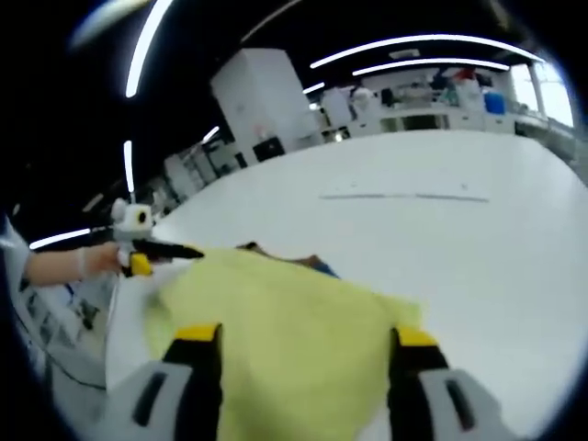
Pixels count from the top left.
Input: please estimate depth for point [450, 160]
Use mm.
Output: It's roughly 309 mm from the lens.
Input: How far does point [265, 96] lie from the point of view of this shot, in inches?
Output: Maybe 83.6 in.
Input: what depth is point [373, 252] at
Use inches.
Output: Point [373, 252] sits about 7.8 in away.
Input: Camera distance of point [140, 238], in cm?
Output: It's about 26.3 cm away.
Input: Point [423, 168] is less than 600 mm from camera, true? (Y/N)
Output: Y
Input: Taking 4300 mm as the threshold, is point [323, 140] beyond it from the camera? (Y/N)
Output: N
